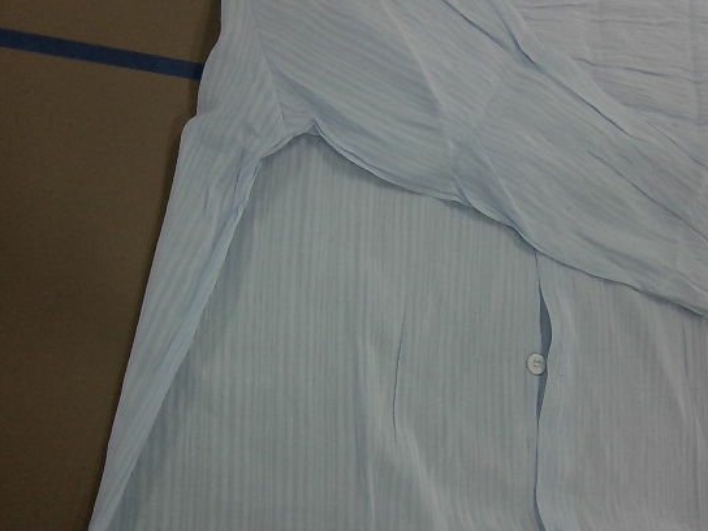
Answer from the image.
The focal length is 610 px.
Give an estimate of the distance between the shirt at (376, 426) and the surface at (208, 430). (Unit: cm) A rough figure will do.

9

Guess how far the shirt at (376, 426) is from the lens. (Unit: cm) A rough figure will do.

33

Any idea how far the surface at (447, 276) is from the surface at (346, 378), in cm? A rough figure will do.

9

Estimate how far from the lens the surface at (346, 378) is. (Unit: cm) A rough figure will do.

33

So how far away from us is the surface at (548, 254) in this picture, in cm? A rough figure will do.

39

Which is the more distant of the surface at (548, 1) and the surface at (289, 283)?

surface at (548, 1)

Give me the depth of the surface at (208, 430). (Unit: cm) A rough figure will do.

30

